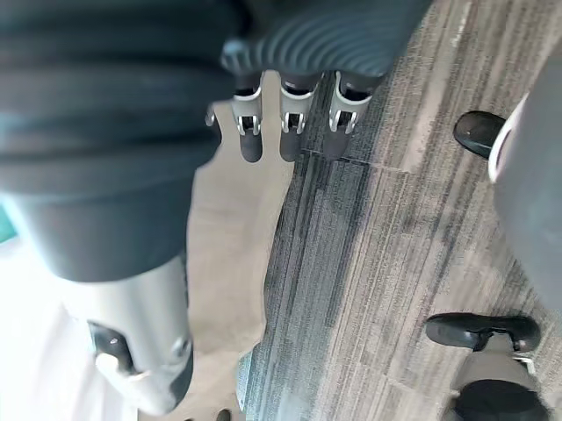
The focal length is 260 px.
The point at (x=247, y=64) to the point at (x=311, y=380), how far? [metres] About 0.902 metres apart.
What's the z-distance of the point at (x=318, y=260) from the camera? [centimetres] 70.5 centimetres or so.
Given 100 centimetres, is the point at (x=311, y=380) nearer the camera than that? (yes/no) Yes.
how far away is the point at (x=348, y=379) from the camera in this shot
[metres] About 0.732 metres.
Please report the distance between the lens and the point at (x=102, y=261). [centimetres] Around 6.8 centimetres.
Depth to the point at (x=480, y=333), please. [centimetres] Looks like 51.2 centimetres.
